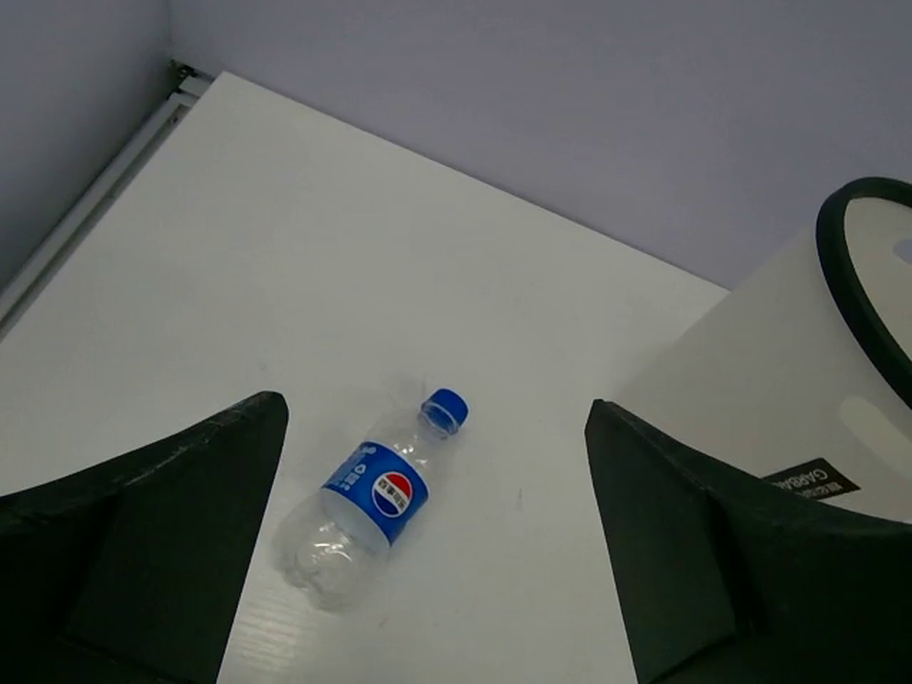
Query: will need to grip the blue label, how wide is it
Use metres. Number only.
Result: 0.053
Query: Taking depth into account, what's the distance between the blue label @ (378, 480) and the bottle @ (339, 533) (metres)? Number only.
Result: 0.064
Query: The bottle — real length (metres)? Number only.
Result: 0.160
